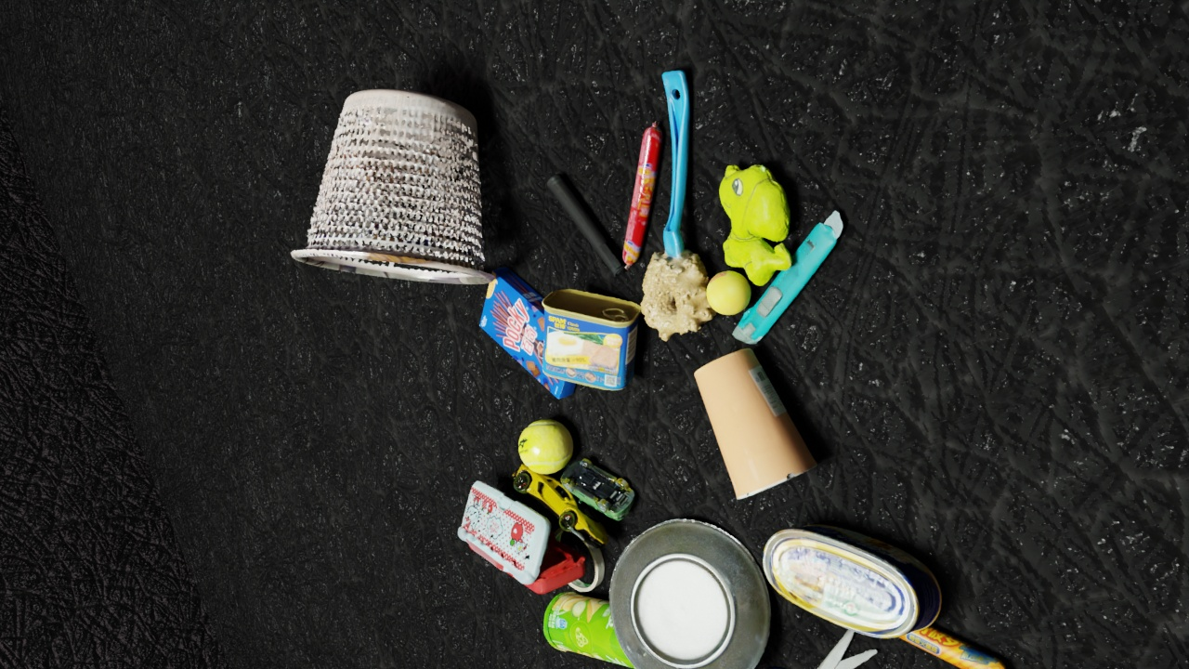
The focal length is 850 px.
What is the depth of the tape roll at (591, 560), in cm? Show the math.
Edges: (573, 527), (588, 592)
Actual span ≈ 8.4 cm
Span in the image = √((588 - 573)² + (592 - 527)²) = 67 px
Depth = focal length · actual span / span in the image = 850 · 8.4 / 67 = 106.6 cm
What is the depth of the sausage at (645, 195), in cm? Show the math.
Edges: (655, 123), (630, 266)
Actual span ≈ 14.3 cm
Span in the image = √((655 - 630)² + (266 - 123)²) = 145 px
Depth = focal length · actual span / span in the image = 850 · 14.3 / 145 = 83.8 cm
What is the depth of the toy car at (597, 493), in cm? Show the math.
Edges: (565, 468), (632, 506)
Actual span ≈ 8.8 cm
Span in the image = √((632 - 565)² + (506 - 468)²) = 77 px
Depth = focal length · actual span / span in the image = 850 · 8.8 / 77 = 97.1 cm
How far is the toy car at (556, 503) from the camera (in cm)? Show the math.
Edges: (517, 469), (607, 543)
Actual span ≈ 14.0 cm
Span in the image = √((607 - 517)² + (543 - 469)²) = 117 px
Depth = focal length · actual span / span in the image = 850 · 14.0 / 117 = 101.7 cm
